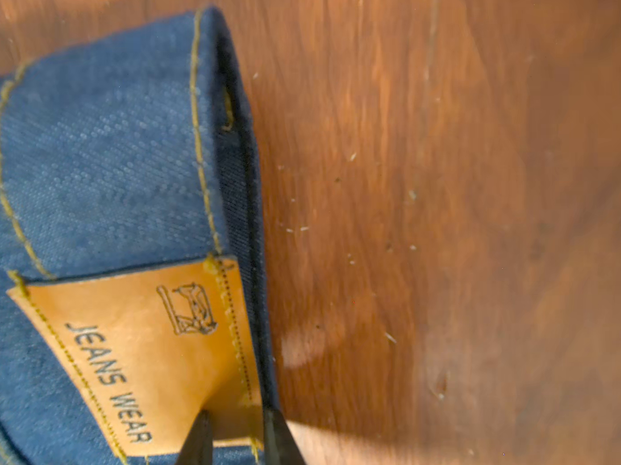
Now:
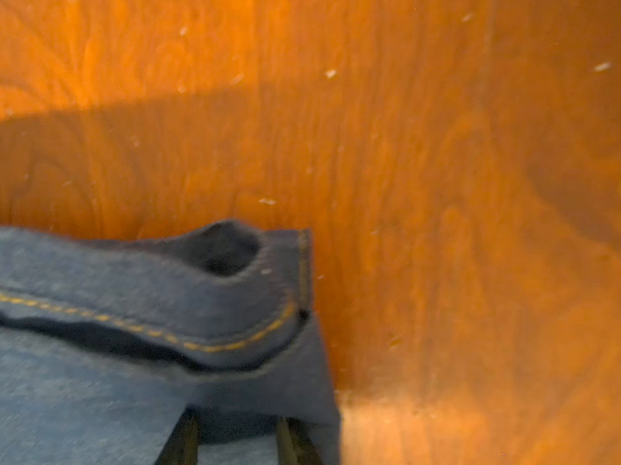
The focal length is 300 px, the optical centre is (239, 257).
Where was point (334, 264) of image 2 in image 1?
[271, 54]
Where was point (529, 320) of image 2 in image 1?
[553, 75]
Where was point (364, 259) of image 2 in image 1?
[308, 37]
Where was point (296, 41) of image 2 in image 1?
out of view
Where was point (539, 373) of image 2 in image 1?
[570, 158]
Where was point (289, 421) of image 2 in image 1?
on the gripper
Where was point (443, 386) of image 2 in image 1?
[425, 202]
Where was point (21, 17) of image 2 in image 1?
out of view
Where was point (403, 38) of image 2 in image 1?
out of view
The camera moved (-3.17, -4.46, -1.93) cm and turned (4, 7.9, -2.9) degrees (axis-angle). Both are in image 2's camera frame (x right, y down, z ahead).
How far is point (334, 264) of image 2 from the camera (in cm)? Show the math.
In image 1: (271, 54)
Lens distortion: small, but non-square pixels can throw off triangulation
Depth by eye ≈ 9.9 cm
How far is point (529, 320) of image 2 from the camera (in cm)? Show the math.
In image 1: (553, 75)
Lens distortion: small, but non-square pixels can throw off triangulation
Depth by eye ≈ 9.0 cm
